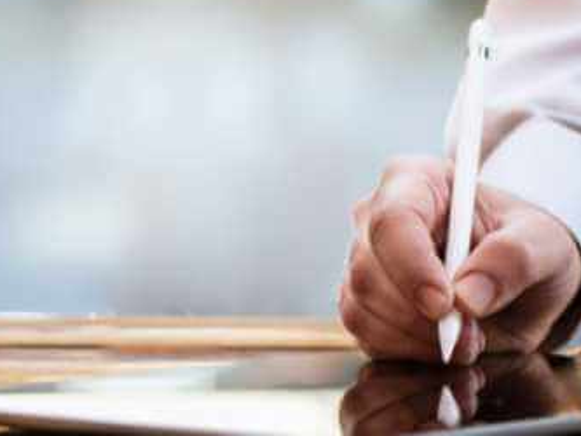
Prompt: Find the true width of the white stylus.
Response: 1 cm

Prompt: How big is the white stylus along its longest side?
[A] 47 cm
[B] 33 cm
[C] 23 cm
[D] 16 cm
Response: [D] 16 cm

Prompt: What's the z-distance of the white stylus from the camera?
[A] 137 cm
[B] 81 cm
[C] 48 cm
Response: [A] 137 cm

